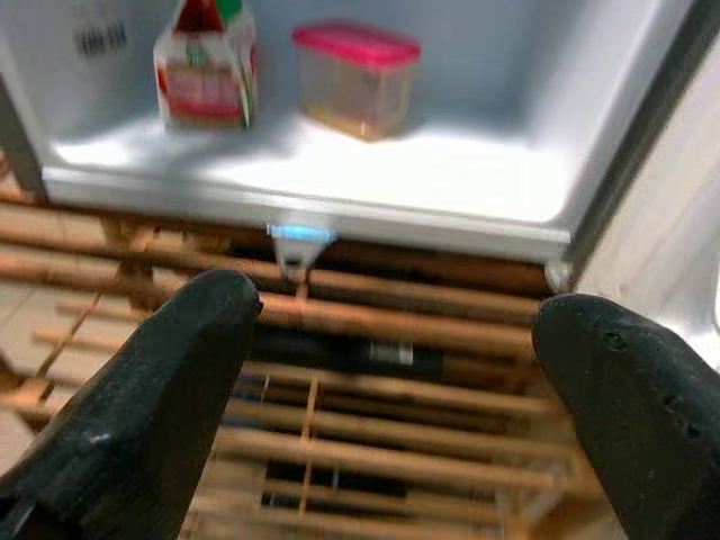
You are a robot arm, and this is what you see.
the point at 47,381 minus the point at 153,321 depth	0.359m
the point at 496,308 observed depth	0.319m
camera-to-point at 521,291 distance	0.343m
